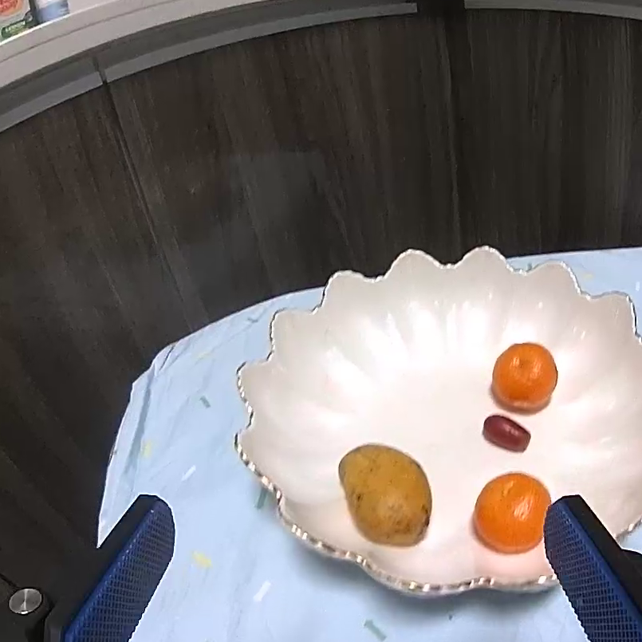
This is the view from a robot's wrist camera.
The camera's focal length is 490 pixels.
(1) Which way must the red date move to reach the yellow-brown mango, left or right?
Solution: left
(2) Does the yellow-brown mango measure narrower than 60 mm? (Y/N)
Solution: Y
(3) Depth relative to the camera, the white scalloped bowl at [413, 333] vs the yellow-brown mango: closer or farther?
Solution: farther
